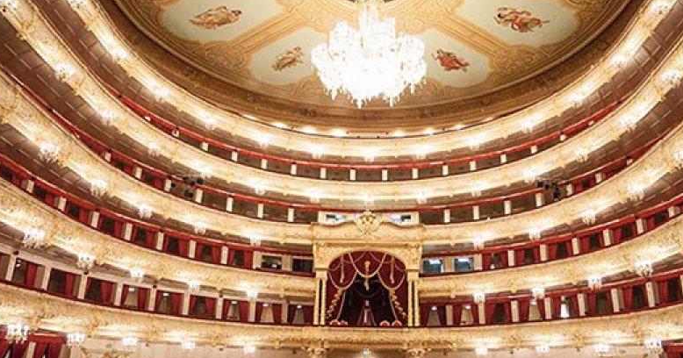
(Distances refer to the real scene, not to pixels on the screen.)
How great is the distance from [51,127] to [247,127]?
12.7 meters

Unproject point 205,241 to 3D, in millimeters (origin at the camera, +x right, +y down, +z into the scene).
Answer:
(-7252, 3435, 25934)

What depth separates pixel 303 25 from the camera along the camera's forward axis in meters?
24.5

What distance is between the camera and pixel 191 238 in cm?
2539

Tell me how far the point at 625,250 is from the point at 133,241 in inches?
864

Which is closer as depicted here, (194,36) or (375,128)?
(194,36)

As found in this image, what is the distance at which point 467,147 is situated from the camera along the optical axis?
96.4ft

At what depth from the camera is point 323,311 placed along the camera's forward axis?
83.0 ft

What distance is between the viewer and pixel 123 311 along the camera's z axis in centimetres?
2048

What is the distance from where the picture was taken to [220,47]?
86.8 feet

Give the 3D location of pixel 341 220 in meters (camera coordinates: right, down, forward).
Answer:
(0.09, 2.58, 28.72)

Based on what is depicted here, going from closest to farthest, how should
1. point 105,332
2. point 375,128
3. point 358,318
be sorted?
point 105,332 < point 358,318 < point 375,128

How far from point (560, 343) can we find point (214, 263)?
17.9 metres

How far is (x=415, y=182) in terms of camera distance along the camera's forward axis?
96.4ft

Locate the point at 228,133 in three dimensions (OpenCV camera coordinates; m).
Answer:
(-6.67, -2.65, 29.03)

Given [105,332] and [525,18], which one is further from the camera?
[525,18]

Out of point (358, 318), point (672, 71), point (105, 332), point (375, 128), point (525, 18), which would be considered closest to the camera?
point (672, 71)

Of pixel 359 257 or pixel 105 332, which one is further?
pixel 359 257

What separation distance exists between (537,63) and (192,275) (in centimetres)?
2191

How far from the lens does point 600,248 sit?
2089 centimetres

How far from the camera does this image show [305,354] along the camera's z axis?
2568 cm

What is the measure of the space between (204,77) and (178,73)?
143 centimetres

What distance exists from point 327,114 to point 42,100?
16.8 m
